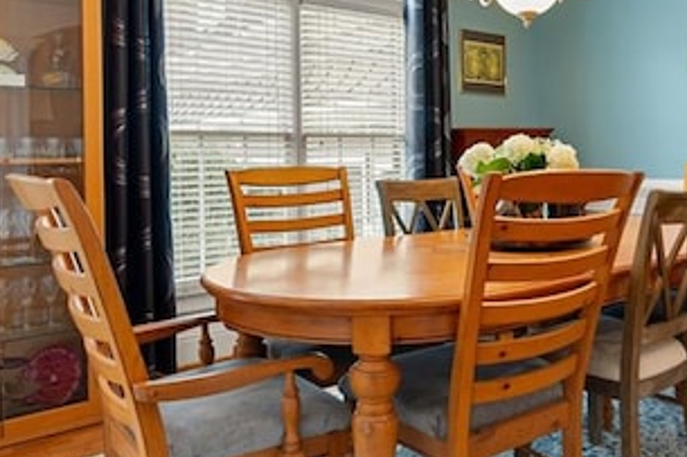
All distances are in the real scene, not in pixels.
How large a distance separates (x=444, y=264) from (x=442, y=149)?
230 cm

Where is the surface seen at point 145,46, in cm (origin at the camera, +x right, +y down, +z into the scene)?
(-89, -85, 328)

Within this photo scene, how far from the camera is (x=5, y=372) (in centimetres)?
310

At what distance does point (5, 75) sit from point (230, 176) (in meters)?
1.09

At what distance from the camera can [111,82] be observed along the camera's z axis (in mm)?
3253

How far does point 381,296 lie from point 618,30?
370 centimetres

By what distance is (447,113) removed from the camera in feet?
14.0

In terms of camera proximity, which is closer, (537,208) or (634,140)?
(537,208)

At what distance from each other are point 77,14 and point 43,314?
4.17 ft

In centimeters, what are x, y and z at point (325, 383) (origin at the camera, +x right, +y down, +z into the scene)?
(-3, 38, 180)

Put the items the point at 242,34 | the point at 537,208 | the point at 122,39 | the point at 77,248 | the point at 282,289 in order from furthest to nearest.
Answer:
the point at 242,34, the point at 122,39, the point at 537,208, the point at 282,289, the point at 77,248

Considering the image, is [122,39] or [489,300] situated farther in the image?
[122,39]

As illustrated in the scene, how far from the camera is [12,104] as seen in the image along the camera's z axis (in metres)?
3.05

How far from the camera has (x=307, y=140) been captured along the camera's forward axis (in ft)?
13.4

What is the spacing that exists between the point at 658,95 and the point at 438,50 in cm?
153

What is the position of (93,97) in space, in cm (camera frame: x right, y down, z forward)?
(-103, -57, 307)

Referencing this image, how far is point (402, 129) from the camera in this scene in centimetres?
445

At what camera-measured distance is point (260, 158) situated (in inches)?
155

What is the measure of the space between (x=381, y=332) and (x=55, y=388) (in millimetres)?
2026

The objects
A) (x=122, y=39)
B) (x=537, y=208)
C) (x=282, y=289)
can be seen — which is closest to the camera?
(x=282, y=289)

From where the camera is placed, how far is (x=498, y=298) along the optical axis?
1.61m

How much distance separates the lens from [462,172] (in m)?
2.36

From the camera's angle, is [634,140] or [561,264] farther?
[634,140]
